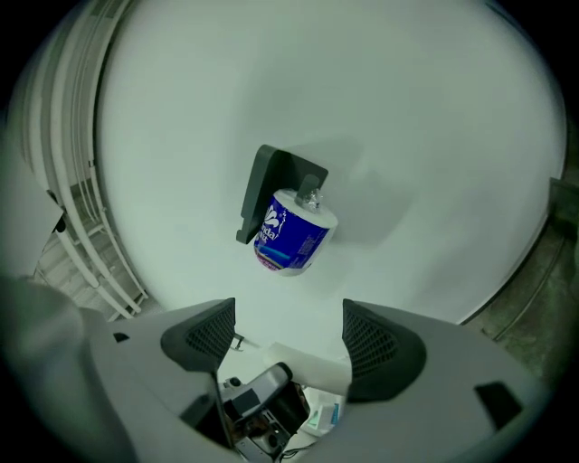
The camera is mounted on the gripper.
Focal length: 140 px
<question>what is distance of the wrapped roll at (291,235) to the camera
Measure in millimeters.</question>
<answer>Around 166 millimeters</answer>
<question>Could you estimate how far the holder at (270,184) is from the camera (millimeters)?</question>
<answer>Around 211 millimeters</answer>
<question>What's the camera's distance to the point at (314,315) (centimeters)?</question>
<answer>Around 45.1 centimeters</answer>
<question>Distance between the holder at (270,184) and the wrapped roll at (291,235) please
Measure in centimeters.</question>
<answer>Around 9.7 centimeters</answer>
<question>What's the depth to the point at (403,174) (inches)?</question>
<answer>Around 7.5 inches</answer>
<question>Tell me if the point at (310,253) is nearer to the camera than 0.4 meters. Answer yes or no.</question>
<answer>Yes</answer>
